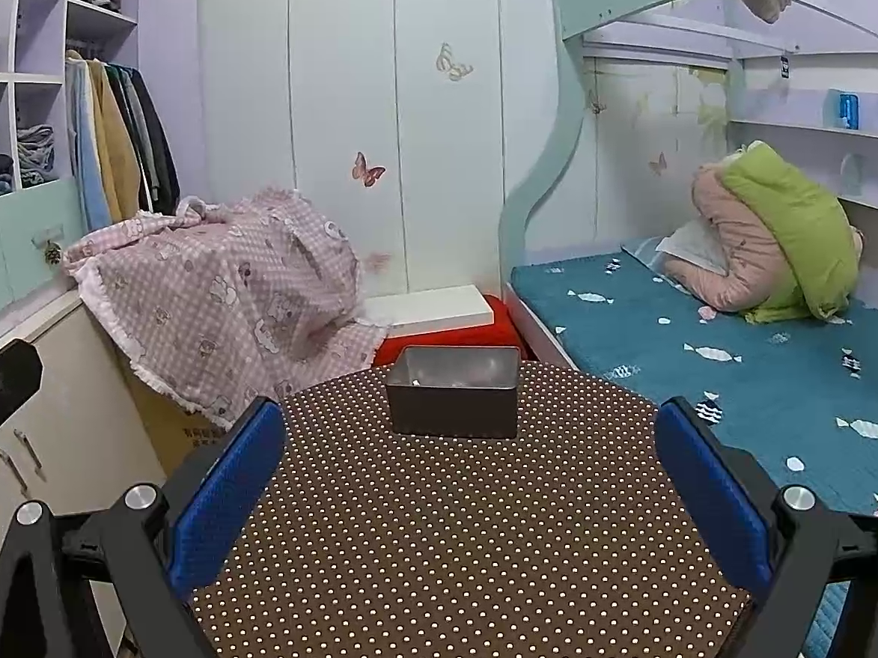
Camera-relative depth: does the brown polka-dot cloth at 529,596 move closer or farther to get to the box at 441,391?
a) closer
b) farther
b
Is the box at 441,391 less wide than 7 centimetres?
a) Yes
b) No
b
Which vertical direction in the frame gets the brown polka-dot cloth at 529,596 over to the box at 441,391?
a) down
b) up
b
